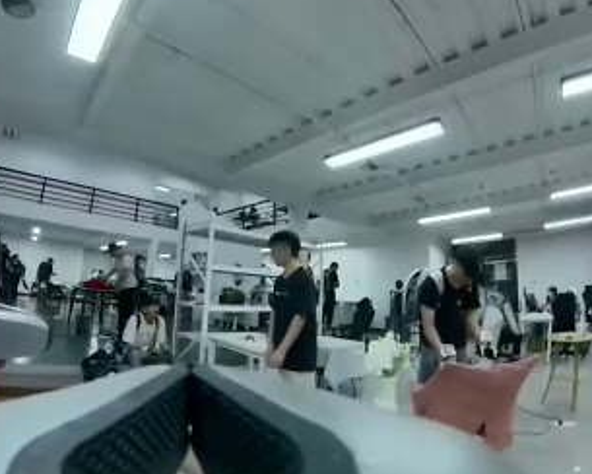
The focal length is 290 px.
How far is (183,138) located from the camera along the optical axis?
3.12 m

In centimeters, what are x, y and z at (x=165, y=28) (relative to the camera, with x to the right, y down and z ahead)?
(-81.5, -148.4, 161.2)

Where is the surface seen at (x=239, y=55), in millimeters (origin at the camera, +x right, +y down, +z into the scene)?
(-361, -1410, 2011)

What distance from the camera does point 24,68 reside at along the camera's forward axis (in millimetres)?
1516

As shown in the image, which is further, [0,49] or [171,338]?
[171,338]

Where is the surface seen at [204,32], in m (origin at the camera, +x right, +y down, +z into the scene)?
(-0.556, -1.461, 1.720)

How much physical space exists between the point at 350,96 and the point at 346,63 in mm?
442

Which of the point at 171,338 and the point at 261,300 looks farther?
the point at 261,300

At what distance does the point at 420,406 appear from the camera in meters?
1.89

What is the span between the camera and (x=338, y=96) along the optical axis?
2.66 m

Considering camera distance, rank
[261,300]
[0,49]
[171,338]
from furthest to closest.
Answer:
1. [261,300]
2. [171,338]
3. [0,49]

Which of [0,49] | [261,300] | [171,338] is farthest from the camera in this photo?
[261,300]

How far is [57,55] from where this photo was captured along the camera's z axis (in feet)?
4.99

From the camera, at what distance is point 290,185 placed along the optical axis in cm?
488.7

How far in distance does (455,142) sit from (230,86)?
2855 millimetres

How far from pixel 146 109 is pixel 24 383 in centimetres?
309.0

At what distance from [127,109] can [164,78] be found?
0.66m

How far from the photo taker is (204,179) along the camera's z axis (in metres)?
3.76

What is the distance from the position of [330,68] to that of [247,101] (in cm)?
82.9

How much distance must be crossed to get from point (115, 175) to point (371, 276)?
533.0cm

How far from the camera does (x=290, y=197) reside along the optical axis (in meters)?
4.87

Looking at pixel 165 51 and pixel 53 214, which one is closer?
pixel 165 51

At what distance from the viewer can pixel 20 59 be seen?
1.41 meters
